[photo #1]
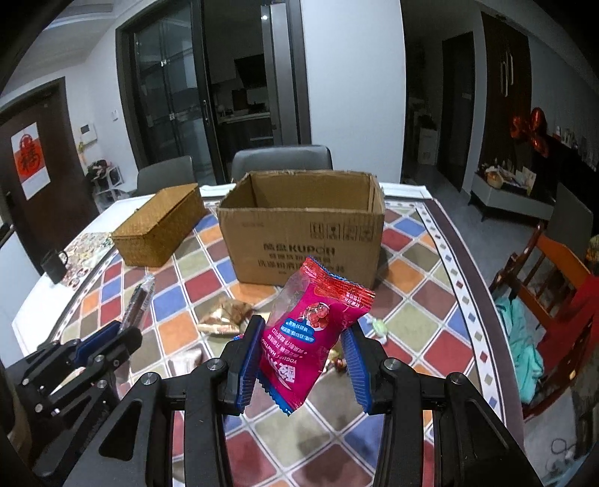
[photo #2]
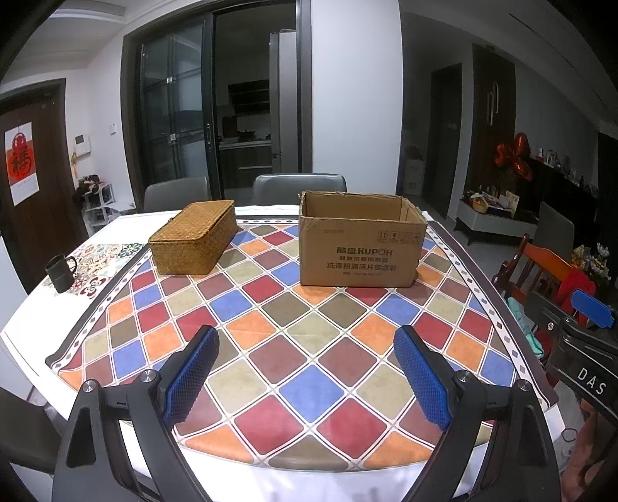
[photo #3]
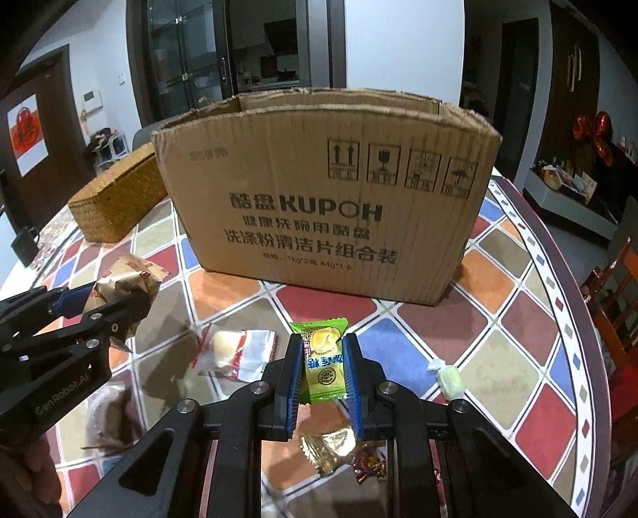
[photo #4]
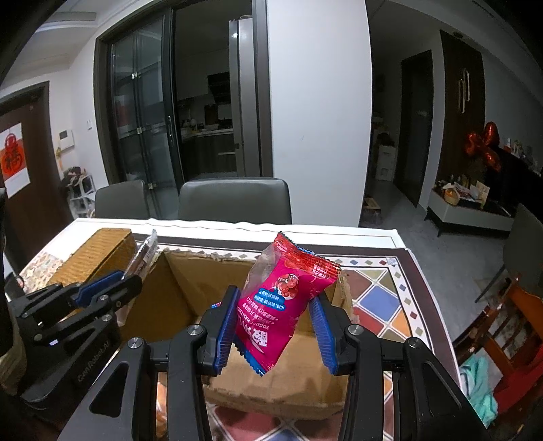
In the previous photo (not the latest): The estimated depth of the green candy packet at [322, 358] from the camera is 10.5 cm.
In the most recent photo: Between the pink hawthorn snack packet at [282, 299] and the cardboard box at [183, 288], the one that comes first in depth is the pink hawthorn snack packet.
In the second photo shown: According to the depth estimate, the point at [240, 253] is 58.9 cm from the camera.
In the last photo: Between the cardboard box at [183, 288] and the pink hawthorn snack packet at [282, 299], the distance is 23.6 cm.
